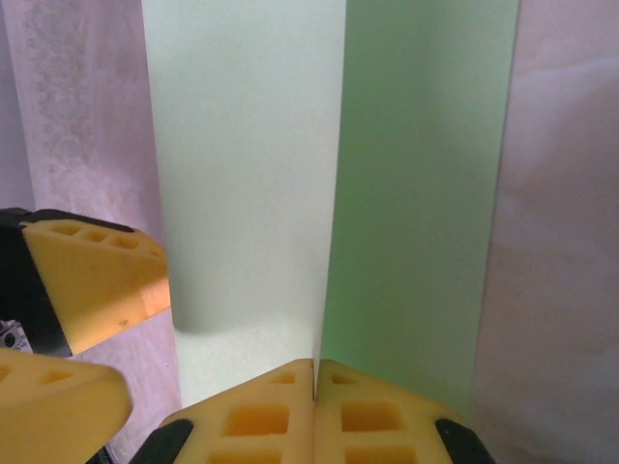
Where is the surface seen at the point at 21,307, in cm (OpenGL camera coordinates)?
(-11.5, -2.9, -15.0)

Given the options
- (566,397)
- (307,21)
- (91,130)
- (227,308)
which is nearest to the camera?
(566,397)

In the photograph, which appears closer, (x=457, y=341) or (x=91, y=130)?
(x=457, y=341)

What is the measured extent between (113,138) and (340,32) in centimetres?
18.5

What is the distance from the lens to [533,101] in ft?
0.198

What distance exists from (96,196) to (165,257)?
0.518 ft

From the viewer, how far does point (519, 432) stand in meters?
0.070

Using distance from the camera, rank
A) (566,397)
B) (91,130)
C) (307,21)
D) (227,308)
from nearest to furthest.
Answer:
(566,397), (307,21), (227,308), (91,130)

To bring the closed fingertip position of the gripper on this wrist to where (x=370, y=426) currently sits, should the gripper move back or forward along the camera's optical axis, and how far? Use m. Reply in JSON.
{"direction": "back", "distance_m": 0.021}

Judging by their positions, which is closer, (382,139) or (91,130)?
(382,139)

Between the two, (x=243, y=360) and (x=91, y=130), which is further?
(x=91, y=130)

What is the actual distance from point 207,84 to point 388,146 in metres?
0.057

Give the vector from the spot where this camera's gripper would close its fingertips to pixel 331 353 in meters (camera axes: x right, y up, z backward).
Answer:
(0.005, 0.003, -0.012)

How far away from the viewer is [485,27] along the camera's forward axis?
0.210 ft

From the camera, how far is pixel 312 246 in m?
0.097

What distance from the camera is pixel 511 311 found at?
6.8 cm

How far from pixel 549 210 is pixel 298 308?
6.5 centimetres

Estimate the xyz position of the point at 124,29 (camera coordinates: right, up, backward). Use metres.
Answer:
(-0.090, 0.100, -0.183)

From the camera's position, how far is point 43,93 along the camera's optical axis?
0.359 metres

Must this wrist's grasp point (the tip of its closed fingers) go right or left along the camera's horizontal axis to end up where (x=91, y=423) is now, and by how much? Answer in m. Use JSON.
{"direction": "left", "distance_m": 0.051}

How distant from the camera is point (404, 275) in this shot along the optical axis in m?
0.084

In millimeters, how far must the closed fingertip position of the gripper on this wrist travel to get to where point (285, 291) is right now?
24

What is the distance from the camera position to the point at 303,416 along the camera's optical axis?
65mm

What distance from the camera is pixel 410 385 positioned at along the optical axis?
3.46 inches

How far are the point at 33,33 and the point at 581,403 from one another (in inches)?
18.26

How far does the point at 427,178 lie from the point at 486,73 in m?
0.021

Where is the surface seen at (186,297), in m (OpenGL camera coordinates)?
(-0.043, -0.021, -0.132)
